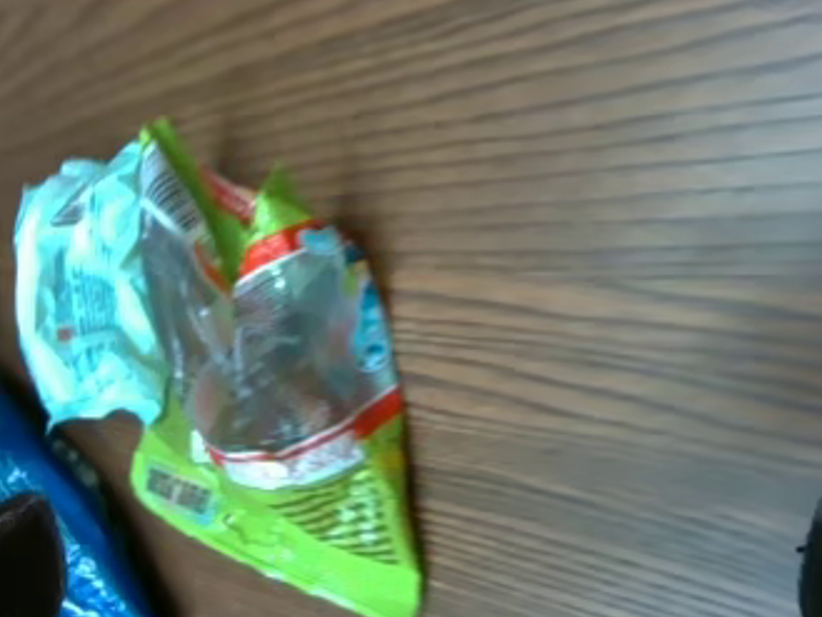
How far are the tips of the gripper jaws from the green snack bag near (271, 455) (centimetres)? No need to be exact.
Distance is 19 cm.

